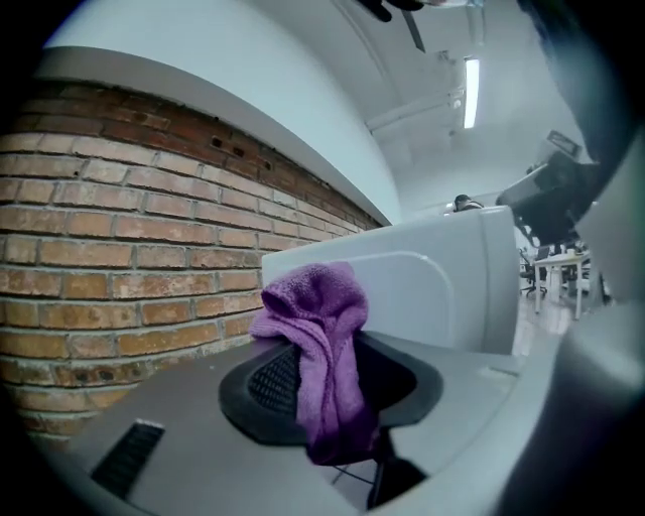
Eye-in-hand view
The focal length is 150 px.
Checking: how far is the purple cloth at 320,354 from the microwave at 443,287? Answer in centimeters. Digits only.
9.7
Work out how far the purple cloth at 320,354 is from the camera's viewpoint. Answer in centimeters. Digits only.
7.9
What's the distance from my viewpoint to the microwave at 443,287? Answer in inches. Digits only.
3.7
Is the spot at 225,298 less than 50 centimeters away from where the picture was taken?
Yes
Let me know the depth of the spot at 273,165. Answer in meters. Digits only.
0.522
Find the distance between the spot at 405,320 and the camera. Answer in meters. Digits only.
0.110
